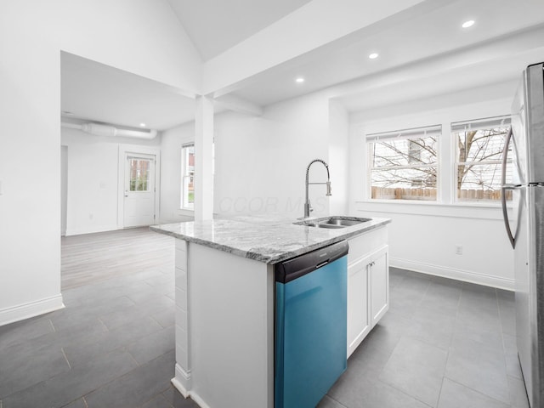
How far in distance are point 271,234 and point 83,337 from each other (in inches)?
69.6

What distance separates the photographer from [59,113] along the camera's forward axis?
2.45 metres

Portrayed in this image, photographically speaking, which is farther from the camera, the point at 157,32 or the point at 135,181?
the point at 135,181

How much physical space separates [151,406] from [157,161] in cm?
718

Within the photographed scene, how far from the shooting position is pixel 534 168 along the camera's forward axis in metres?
1.24

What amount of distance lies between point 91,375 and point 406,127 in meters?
4.42

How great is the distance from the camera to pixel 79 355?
1.78 m

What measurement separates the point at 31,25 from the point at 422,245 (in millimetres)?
5042

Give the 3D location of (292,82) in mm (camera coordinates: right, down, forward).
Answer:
(303, -1772, 3721)

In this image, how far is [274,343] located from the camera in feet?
3.53

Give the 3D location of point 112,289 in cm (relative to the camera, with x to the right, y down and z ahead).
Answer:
(-182, 97, 292)

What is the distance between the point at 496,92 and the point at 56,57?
4.83 meters

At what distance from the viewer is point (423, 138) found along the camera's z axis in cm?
376

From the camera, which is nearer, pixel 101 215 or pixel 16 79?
pixel 16 79

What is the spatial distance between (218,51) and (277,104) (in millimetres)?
1404

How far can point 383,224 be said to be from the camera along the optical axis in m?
2.10

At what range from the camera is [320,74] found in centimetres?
345

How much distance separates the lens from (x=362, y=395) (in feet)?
4.77

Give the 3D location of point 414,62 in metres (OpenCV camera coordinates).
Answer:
(1.67, -1.66, 3.01)

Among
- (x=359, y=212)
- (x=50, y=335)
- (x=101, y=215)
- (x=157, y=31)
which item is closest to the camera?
(x=50, y=335)

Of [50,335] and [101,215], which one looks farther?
[101,215]

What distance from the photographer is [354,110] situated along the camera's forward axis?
4254 millimetres

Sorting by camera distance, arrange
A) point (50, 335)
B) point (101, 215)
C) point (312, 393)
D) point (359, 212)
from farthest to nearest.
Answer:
point (101, 215) > point (359, 212) > point (50, 335) > point (312, 393)
